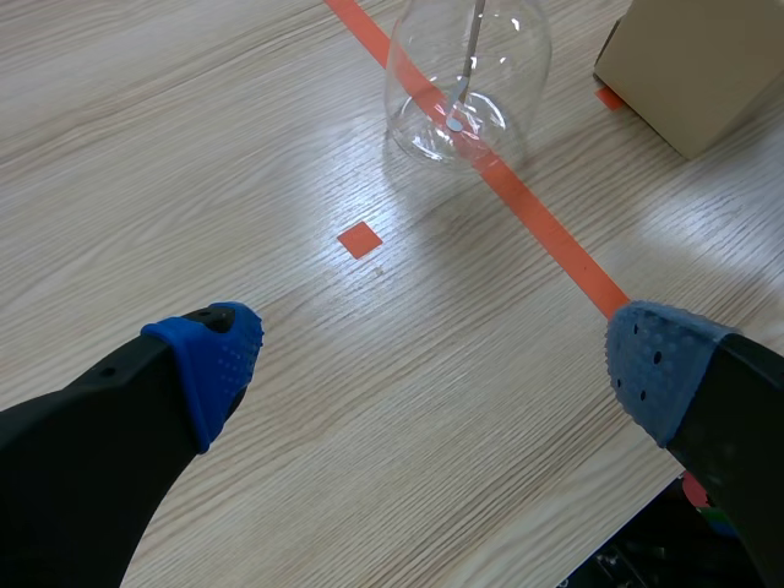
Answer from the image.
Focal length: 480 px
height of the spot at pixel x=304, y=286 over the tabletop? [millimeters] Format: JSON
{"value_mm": 0}

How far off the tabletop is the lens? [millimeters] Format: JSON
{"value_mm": 260}

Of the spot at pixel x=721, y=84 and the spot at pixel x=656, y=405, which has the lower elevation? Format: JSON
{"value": "spot at pixel x=721, y=84"}

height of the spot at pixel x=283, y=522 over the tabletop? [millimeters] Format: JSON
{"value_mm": 0}

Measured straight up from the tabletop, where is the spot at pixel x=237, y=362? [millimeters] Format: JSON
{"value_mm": 159}

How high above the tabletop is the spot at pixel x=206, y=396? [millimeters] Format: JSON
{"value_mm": 164}

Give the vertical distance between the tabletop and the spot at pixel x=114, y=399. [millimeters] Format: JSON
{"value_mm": 184}

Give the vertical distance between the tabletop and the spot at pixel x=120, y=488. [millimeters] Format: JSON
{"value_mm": 177}

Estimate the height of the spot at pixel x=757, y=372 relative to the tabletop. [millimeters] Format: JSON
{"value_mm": 190}

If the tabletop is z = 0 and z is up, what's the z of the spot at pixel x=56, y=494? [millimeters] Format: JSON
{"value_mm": 188}

